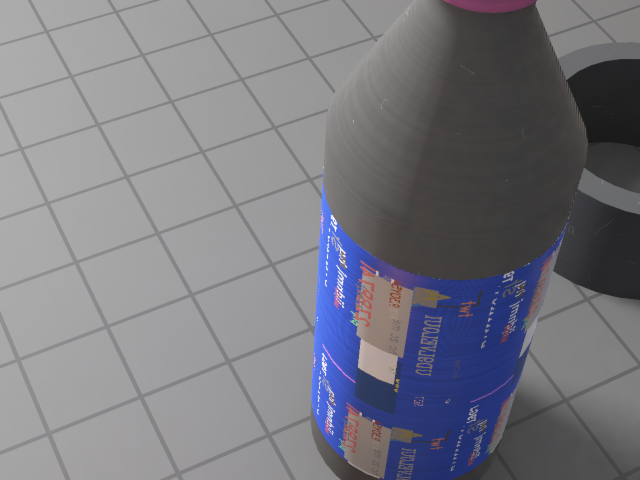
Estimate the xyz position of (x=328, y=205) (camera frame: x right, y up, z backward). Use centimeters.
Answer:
(0.2, 0.9, -30.9)

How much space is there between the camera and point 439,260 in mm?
289

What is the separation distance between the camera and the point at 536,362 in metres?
0.428

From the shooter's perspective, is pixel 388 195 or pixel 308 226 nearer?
pixel 388 195

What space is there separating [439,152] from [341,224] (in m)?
0.042

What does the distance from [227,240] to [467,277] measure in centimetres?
18.4

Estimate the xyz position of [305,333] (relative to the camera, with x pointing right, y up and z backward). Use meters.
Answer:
(-0.005, -0.035, -0.433)

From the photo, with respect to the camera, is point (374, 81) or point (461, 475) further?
point (461, 475)

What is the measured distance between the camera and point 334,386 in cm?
35.9

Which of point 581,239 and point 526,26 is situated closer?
point 526,26

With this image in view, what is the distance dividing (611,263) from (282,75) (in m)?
0.176

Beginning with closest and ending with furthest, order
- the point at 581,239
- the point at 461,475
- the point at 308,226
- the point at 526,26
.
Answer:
the point at 526,26, the point at 461,475, the point at 581,239, the point at 308,226

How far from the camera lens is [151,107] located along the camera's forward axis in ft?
1.668

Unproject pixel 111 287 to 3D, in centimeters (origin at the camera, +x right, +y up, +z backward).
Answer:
(-8.0, -1.8, -44.4)

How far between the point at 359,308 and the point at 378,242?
32mm

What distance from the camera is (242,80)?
52.2 centimetres

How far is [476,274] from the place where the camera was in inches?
11.53

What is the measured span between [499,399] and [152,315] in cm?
14.6

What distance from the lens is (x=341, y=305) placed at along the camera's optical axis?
0.326m

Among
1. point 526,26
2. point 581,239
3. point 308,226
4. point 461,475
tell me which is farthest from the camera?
point 308,226

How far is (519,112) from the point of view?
27.0 cm

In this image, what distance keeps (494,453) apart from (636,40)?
9.71 inches

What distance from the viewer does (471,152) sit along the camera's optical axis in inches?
10.66
